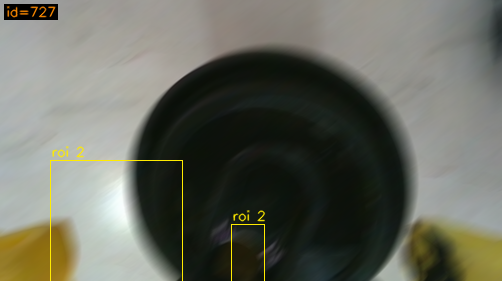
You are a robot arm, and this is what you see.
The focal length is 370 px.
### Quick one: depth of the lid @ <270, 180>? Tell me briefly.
That's 4.3 inches.

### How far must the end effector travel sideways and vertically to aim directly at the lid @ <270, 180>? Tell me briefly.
0.4 inches to the right and 0.2 inches up.

